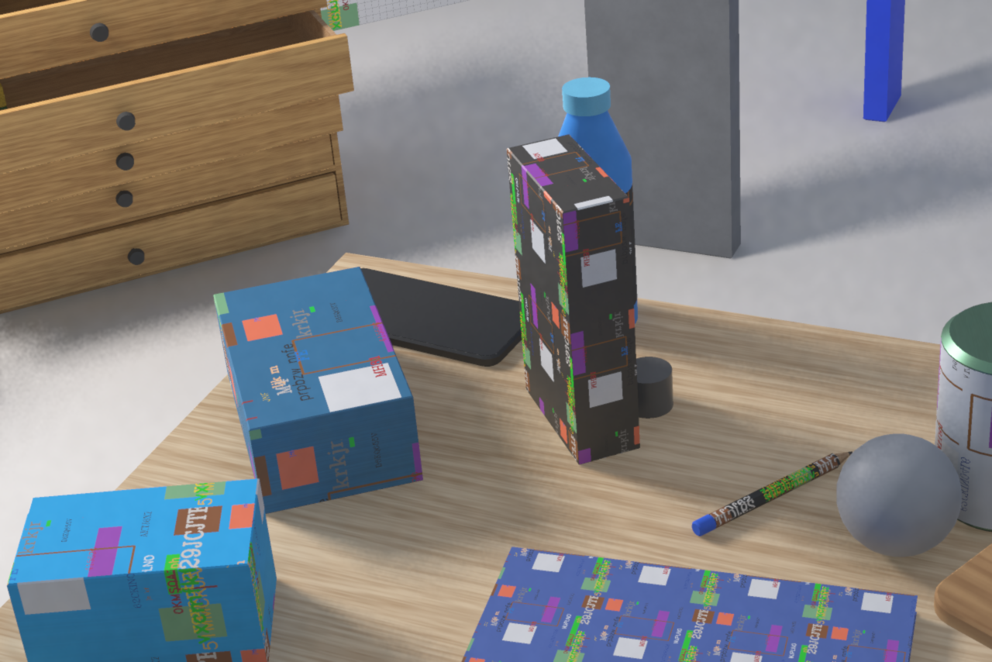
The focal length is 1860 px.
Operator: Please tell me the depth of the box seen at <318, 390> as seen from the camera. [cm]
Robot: 109.4cm
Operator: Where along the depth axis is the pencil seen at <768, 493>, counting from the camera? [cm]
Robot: 106.4cm
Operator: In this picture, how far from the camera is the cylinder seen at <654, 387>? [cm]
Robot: 113.8cm
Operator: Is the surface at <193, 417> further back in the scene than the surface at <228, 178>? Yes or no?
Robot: no
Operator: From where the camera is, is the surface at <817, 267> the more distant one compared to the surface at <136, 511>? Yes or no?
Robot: yes
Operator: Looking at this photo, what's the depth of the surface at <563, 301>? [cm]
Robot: 106.1cm
